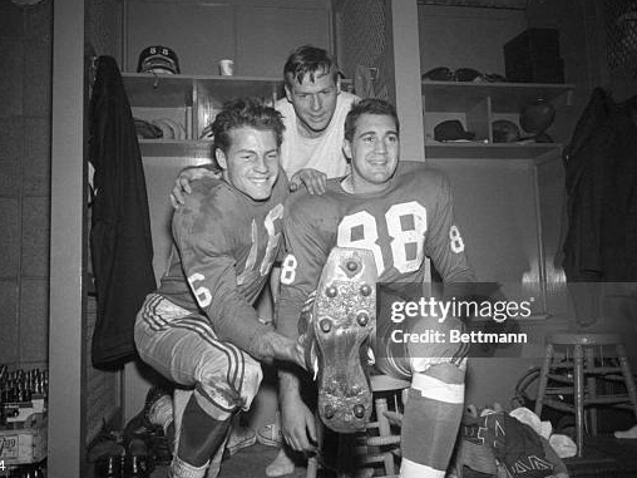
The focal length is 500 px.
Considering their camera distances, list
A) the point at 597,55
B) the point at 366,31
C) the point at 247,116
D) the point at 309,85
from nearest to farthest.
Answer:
the point at 247,116, the point at 309,85, the point at 366,31, the point at 597,55

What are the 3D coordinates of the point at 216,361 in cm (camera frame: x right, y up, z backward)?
(-27, -32, -130)

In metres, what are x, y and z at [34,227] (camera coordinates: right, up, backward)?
(-1.53, 0.06, -2.66)

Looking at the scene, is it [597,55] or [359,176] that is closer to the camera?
[359,176]

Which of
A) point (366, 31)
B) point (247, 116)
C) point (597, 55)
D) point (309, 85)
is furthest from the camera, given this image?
point (597, 55)

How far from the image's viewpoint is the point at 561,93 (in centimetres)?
327

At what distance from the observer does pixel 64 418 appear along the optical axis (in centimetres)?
161

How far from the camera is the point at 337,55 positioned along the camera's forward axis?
3285mm

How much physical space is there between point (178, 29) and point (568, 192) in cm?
258

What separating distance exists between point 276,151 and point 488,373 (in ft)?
7.84

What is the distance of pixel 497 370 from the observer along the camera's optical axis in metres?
3.27

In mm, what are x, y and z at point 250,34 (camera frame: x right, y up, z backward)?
(-455, 1357, -3307)

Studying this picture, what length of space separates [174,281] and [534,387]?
2.56 meters

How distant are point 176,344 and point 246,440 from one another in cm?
134

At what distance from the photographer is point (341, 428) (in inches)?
39.9

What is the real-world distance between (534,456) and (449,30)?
289 centimetres

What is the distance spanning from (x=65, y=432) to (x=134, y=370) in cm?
129

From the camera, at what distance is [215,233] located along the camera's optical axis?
4.57ft

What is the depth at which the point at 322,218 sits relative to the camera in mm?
1520

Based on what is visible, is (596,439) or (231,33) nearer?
(596,439)

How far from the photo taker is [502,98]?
333 centimetres

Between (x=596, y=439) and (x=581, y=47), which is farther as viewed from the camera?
(x=581, y=47)

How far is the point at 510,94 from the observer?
3.27 meters
